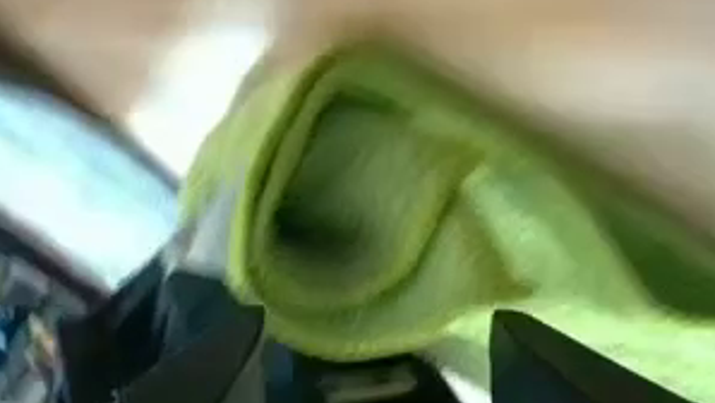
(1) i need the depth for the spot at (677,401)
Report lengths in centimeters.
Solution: 7.7
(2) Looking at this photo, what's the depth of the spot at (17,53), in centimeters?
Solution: 22.8
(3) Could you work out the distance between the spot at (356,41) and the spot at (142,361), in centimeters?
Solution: 11.7
